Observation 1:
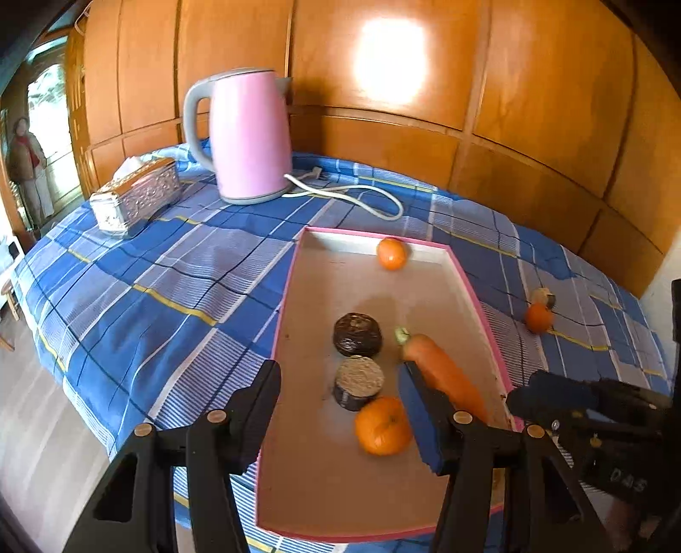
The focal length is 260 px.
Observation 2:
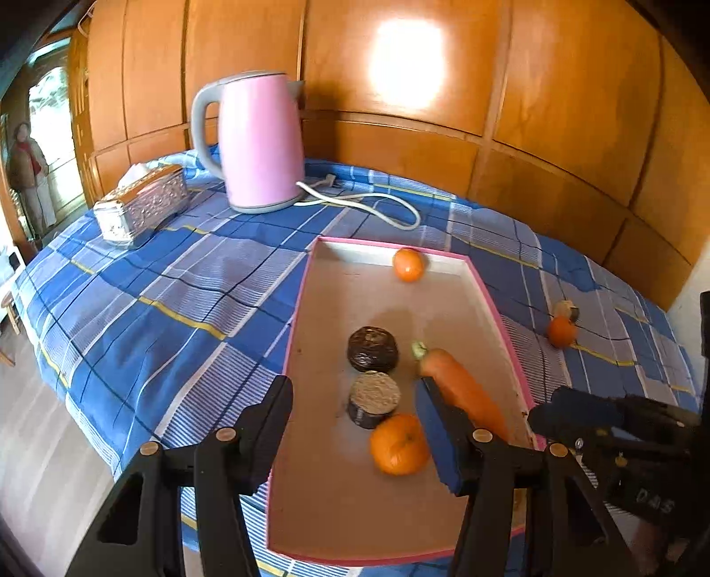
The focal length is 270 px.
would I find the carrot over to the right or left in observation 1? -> right
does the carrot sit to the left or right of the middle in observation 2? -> right
